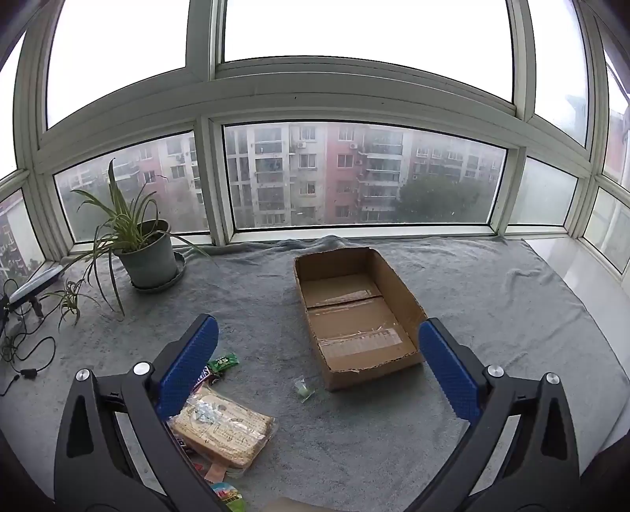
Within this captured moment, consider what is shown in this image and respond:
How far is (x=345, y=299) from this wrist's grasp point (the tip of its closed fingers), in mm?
340

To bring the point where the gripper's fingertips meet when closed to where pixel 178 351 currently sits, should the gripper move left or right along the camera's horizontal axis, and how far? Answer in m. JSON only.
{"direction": "left", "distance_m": 0.053}

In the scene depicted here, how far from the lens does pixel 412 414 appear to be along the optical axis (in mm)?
261

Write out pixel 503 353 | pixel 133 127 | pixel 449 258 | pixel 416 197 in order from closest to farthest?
1. pixel 503 353
2. pixel 133 127
3. pixel 449 258
4. pixel 416 197

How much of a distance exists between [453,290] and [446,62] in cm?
59.5

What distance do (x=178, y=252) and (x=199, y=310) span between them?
0.782ft

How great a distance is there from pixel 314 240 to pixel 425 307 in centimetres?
32.5

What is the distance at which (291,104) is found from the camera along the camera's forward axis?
0.43 metres

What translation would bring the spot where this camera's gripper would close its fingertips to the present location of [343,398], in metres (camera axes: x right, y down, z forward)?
(0.036, 0.173, 0.162)

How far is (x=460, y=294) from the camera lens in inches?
18.31

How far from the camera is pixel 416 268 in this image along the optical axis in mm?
550

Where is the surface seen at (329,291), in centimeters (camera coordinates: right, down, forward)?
(2.6, 8.5, 47.8)

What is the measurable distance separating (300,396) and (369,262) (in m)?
0.31

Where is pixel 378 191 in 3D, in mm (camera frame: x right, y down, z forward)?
(165, -153, 626)

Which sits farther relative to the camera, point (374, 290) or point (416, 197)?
point (416, 197)

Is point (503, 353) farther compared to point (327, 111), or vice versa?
point (327, 111)

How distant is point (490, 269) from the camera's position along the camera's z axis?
539 millimetres

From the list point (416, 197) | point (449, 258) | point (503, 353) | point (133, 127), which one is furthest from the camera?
point (416, 197)

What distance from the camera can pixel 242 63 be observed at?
1.318 feet

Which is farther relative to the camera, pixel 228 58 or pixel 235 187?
pixel 235 187

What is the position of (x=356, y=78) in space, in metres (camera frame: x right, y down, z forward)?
(0.082, -0.346, 0.401)

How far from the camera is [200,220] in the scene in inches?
24.21

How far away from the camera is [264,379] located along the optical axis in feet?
1.04

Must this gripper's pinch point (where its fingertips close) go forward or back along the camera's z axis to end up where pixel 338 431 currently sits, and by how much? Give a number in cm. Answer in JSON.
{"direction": "forward", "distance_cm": 12.0}

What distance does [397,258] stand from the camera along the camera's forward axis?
1.904 ft

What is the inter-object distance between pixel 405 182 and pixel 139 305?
2.387 feet

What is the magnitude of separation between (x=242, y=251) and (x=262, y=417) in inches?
16.78
